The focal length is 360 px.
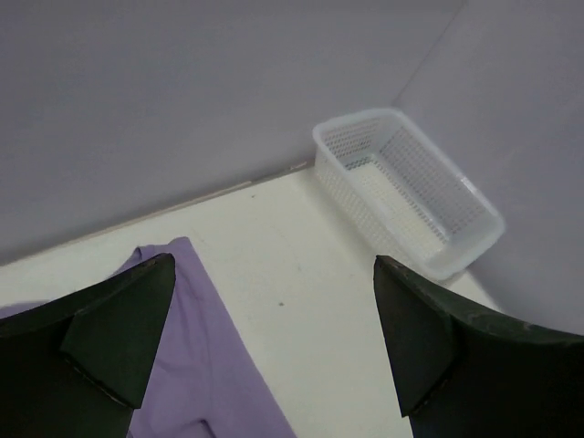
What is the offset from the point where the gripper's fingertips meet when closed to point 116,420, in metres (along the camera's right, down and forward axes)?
(-0.043, 0.040, -0.048)

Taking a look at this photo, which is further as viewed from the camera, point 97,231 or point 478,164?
point 478,164

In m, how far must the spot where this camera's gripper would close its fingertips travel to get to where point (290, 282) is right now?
0.429

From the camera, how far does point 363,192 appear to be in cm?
60.2

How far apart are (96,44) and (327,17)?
11.08 inches

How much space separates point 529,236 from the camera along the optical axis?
2.173 feet

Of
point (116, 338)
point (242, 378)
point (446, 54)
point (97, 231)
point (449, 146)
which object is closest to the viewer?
point (116, 338)

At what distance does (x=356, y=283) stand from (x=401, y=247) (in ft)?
0.314

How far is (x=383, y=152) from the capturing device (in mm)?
811

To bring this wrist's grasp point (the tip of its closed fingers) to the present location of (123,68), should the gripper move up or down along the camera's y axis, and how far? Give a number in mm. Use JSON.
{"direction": "up", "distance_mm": 168}

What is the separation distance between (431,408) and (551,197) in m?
0.680

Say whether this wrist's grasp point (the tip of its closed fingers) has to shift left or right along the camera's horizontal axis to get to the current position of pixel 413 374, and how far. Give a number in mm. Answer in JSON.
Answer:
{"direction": "right", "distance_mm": 42}

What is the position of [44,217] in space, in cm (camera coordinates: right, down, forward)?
(-30.7, -0.6, 45.2)

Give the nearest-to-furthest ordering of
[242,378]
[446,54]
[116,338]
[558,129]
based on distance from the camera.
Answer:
1. [116,338]
2. [242,378]
3. [558,129]
4. [446,54]

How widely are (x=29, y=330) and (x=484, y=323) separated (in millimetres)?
94

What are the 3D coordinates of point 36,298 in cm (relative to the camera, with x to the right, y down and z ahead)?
(-31.0, 9.5, 44.3)

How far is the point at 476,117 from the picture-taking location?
66.3 centimetres

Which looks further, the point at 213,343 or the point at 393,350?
the point at 213,343

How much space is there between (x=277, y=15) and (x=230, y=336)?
0.410 metres

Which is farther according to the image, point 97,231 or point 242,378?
point 97,231

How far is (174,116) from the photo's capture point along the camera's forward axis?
0.442 meters

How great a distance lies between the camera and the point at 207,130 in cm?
50.0

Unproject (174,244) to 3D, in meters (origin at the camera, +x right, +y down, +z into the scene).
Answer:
(-0.165, 0.032, 0.536)

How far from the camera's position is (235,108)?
1.625ft

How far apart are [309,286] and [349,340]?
103 mm

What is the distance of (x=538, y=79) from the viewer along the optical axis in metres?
0.571

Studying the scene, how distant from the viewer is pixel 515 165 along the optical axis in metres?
0.641
